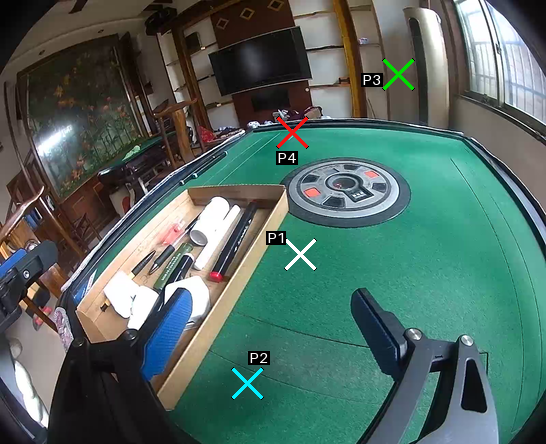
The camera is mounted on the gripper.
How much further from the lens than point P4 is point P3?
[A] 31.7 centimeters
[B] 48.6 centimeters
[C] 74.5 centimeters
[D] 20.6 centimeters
C

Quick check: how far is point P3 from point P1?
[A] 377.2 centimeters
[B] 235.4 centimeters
B

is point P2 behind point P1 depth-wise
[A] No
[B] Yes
A

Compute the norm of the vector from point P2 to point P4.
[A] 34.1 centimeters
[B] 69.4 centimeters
B

